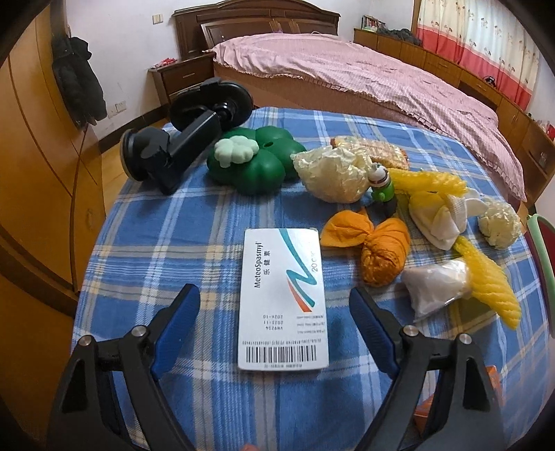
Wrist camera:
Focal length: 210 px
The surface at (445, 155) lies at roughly 0.242 m from the camera.
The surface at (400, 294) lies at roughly 0.133 m from the camera.
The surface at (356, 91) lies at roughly 0.668 m from the camera.
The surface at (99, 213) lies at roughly 0.804 m from the camera.
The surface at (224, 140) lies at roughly 0.172 m from the camera.
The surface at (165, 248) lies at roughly 0.158 m from the camera.
